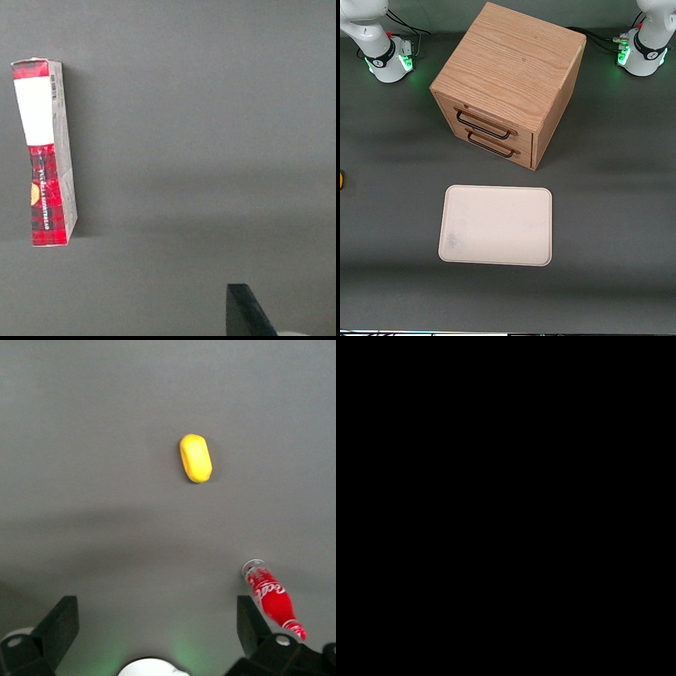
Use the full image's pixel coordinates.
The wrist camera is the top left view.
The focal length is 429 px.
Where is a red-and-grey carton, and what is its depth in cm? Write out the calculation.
Location: (45, 151)
Endpoints: (36, 59), (55, 245)
Size in pixels = √((55 - 36)² + (245 - 59)²) = 187 px
Physical size ≈ 21.3 cm
Distance = focal length · physical size / size in pixels = 429 · 21.3 / 187 = 48.9 cm
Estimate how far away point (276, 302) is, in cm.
58.7
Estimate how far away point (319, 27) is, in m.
0.502
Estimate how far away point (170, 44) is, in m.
0.506
